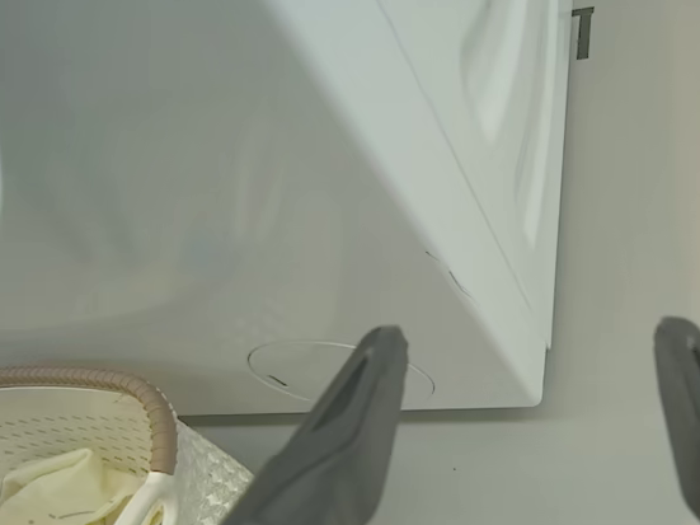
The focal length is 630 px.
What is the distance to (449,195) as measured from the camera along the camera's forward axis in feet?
0.90

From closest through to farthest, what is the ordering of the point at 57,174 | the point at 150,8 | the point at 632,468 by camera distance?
the point at 150,8 < the point at 57,174 < the point at 632,468

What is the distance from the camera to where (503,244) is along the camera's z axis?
33.6 centimetres

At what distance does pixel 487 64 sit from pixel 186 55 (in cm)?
19.6

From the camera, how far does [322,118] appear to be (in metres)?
0.20

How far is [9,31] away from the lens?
0.673ft

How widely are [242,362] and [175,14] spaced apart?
0.25 m

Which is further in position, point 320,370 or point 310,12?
point 320,370

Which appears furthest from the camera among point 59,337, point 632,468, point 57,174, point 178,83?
point 59,337

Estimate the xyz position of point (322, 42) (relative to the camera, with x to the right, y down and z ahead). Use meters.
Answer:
(-0.007, -0.067, 0.198)

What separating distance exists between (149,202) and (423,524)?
26.2 centimetres

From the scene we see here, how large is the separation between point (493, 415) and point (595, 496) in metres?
0.09

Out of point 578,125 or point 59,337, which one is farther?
point 578,125

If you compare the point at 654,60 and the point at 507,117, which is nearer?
the point at 507,117

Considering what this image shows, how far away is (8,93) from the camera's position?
0.23 meters

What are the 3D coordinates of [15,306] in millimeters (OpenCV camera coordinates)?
(-170, 23, 386)

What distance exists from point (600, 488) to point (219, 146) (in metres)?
0.29

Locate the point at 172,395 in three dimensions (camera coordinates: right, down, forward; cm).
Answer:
(-11.7, 9.2, 48.0)

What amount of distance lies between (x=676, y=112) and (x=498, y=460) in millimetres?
328

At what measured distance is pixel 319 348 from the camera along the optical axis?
36.0 cm

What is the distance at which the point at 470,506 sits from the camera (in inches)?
15.39

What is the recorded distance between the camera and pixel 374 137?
0.22m

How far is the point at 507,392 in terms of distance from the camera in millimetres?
364
